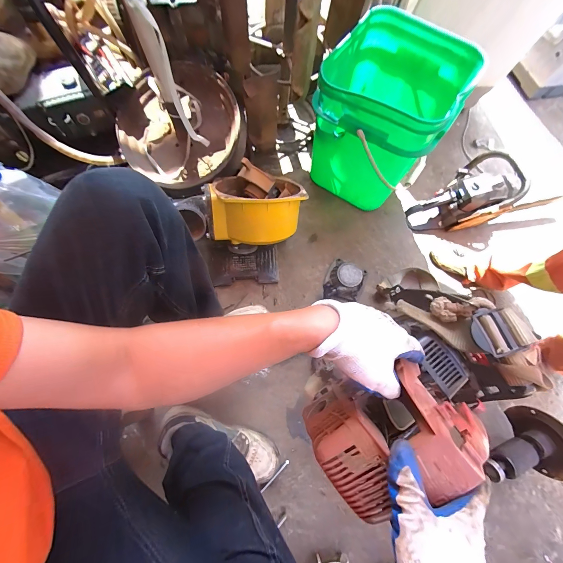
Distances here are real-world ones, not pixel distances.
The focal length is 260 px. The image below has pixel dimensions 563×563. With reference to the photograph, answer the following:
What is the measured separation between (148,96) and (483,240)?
1217 mm

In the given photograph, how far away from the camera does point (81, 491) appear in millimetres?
318

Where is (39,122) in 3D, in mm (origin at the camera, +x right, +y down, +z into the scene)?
(-669, -440, 731)

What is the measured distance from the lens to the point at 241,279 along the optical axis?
75.6 cm

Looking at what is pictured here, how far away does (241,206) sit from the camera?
60.7 centimetres

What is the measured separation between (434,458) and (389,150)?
0.607 m

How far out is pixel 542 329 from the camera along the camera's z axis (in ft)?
2.894

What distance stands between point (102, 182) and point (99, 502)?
374mm

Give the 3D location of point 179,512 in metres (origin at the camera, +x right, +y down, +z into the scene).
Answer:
(-0.144, 0.326, 0.372)

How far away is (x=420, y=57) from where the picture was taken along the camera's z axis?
2.187 ft

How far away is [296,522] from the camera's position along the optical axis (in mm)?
595

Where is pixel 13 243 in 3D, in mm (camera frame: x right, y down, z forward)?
(-564, -79, 556)

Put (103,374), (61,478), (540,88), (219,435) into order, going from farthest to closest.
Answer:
(540,88), (219,435), (61,478), (103,374)

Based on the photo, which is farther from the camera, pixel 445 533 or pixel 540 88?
pixel 540 88

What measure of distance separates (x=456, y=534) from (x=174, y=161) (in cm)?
89.7

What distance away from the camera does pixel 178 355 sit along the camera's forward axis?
0.274m

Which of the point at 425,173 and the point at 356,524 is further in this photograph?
the point at 425,173

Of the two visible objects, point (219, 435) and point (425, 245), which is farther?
point (425, 245)

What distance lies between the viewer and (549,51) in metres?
1.152

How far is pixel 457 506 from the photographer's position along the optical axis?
0.796 feet

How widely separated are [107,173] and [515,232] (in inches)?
52.58

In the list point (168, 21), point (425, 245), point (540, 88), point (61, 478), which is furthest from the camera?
point (540, 88)

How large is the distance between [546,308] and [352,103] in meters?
0.928
